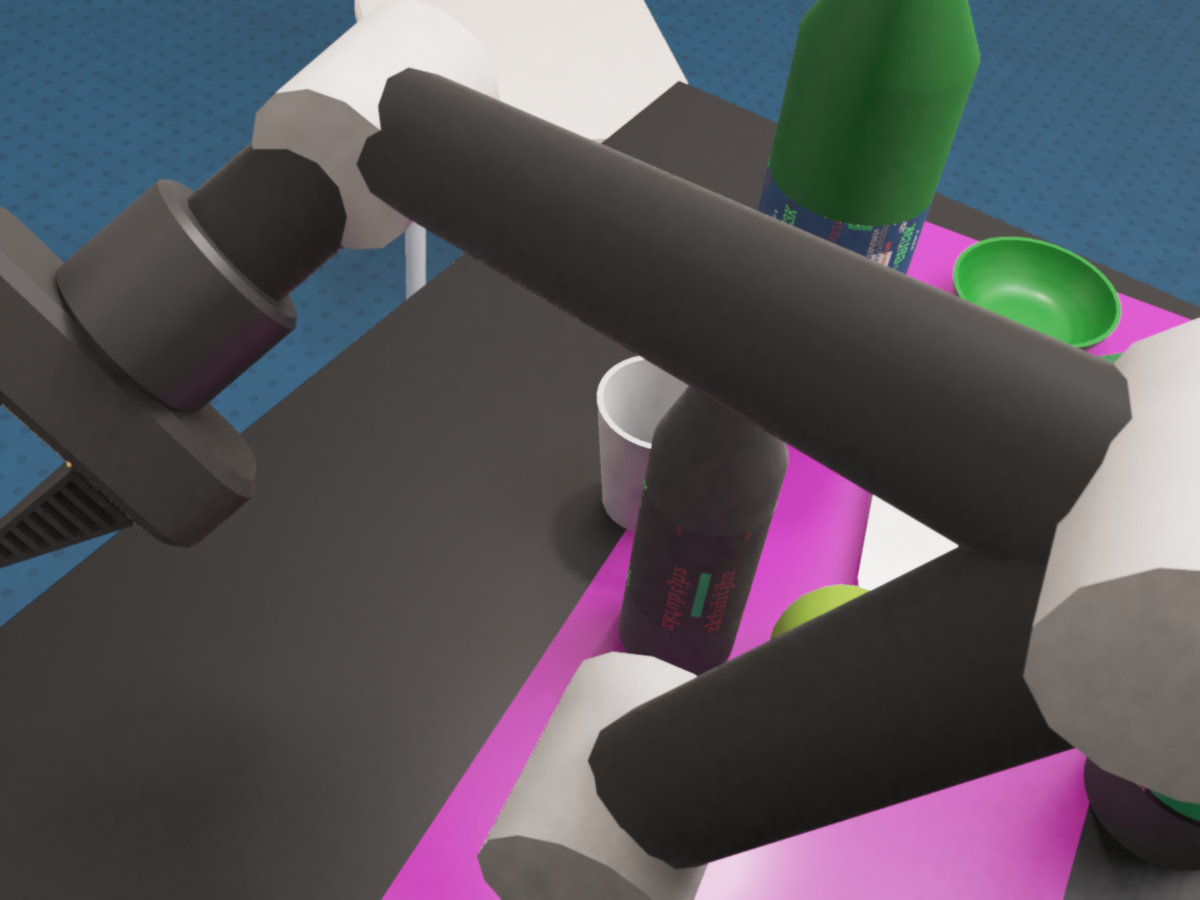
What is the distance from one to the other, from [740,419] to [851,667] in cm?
24.7

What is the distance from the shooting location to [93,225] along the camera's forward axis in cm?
224.9

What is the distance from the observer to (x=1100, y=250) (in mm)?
2477

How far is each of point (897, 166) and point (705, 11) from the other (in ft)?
8.05

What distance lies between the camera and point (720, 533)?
56.8 cm

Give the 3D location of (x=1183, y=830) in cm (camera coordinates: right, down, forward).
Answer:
(26.0, 17.0, 58.6)

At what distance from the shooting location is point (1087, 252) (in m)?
2.47

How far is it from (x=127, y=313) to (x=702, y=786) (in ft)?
0.83

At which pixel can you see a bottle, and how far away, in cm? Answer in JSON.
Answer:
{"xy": [699, 533], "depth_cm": 56.9}

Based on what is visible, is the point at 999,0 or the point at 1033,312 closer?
the point at 1033,312

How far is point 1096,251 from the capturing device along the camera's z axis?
8.117ft

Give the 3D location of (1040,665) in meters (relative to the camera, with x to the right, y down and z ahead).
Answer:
(0.079, 0.039, 0.237)

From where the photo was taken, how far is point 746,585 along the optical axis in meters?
0.61

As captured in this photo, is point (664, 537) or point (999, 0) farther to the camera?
point (999, 0)

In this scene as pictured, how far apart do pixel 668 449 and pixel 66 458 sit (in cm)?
23.6

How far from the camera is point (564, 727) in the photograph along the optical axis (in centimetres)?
39.7

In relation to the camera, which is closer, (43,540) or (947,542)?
(43,540)

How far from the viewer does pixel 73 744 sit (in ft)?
1.97
